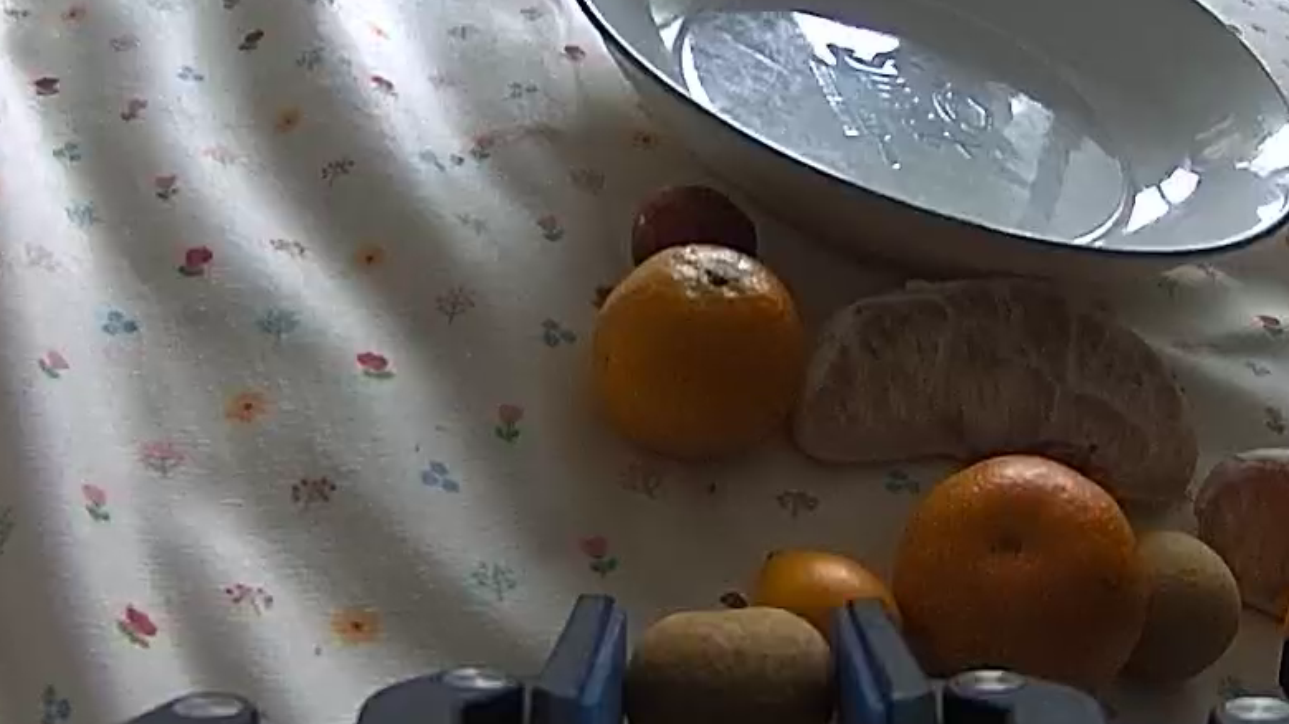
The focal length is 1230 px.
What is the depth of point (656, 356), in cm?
21.3
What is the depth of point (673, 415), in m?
0.21
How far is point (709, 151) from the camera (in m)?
0.26
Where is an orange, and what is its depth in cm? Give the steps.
Location: (1012, 571)
Edges: (897, 556), (1145, 581)
Span in pixels = sqrt((1145 - 897)^2 + (581 - 556)^2) = 249 px
Physical span ≈ 4.1 cm
Depth = focal length * physical span / span in pixels = 1230 * 4.1 / 249 = 20.3 cm
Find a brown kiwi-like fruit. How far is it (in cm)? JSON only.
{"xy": [727, 696], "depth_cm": 12.5}
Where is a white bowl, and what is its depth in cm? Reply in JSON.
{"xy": [947, 78], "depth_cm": 34.8}
